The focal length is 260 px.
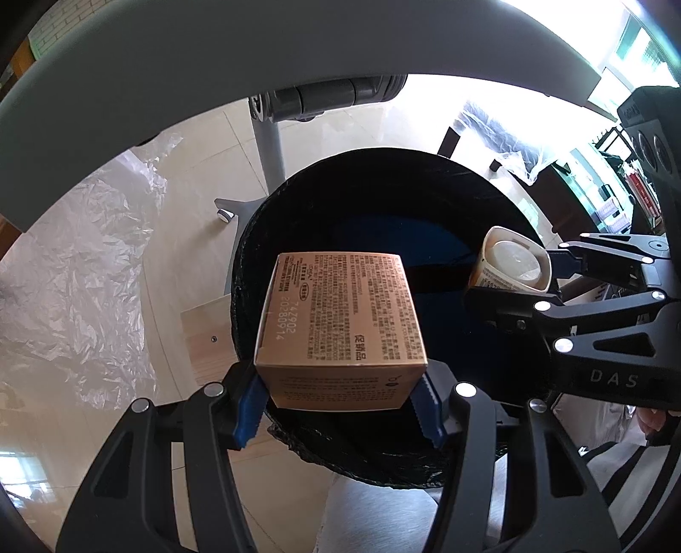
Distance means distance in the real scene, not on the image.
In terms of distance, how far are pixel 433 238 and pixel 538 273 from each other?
0.10m

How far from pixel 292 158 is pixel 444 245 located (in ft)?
3.06

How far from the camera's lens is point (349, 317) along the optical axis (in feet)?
0.26

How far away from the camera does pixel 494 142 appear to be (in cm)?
34.7

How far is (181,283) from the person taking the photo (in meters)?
0.77

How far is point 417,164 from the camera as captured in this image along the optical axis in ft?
0.55

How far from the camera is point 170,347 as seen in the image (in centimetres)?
69.5

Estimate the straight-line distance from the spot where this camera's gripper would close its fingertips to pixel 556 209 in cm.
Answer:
58.6

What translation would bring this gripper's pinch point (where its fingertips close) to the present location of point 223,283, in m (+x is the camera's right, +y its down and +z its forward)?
(-0.363, -0.017, 0.652)

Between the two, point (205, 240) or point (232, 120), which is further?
point (232, 120)

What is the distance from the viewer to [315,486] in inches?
24.39

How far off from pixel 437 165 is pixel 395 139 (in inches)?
42.74

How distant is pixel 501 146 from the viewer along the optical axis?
1.108ft

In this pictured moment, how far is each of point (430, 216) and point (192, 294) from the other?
79.4cm

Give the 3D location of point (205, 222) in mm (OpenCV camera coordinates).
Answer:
(-478, -202, 851)

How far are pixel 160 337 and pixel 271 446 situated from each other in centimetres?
49.6

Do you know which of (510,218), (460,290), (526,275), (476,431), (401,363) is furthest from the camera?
(460,290)

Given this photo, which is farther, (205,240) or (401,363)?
(205,240)

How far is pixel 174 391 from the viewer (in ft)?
2.13

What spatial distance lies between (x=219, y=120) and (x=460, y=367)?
145.4 cm

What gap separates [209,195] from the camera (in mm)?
894

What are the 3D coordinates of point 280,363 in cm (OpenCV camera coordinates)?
(-1.5, 2.3, 6.7)

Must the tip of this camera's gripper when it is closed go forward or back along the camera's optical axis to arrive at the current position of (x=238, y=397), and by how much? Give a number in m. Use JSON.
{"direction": "back", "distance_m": 0.062}

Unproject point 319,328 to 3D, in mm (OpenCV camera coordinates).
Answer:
(-5, 15, 76)

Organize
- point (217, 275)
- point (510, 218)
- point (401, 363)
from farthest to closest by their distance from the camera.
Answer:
point (217, 275), point (510, 218), point (401, 363)

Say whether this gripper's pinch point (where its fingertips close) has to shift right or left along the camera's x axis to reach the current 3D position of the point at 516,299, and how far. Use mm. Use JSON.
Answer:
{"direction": "right", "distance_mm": 83}

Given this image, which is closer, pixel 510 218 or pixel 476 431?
pixel 476 431
